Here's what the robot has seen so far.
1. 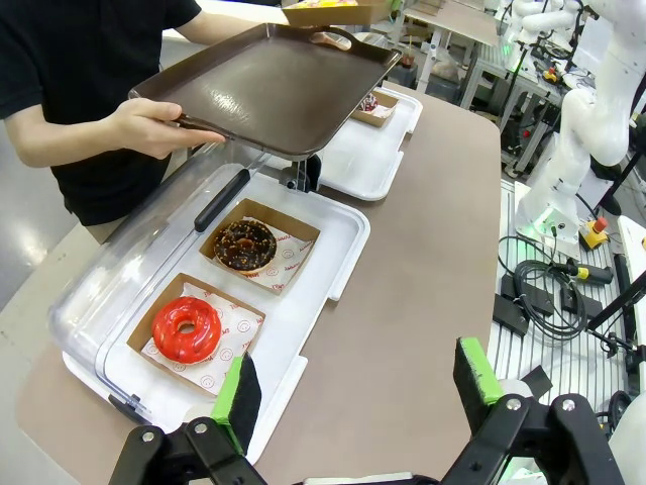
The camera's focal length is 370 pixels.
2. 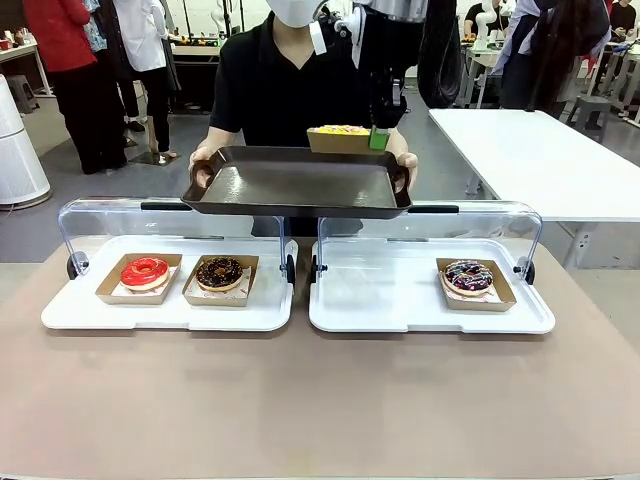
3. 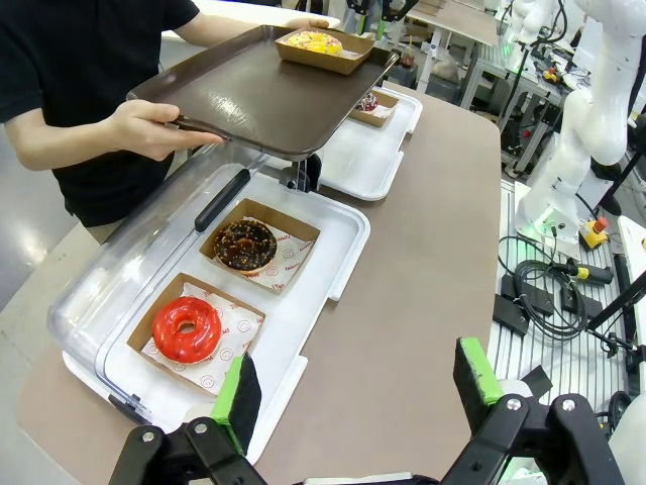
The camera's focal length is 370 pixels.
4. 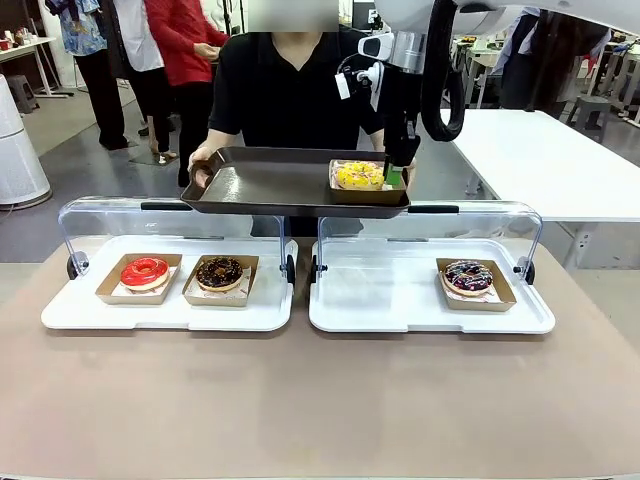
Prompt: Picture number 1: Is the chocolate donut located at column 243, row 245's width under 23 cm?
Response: Yes.

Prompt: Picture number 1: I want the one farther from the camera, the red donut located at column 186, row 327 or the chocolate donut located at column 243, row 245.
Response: The chocolate donut is farther.

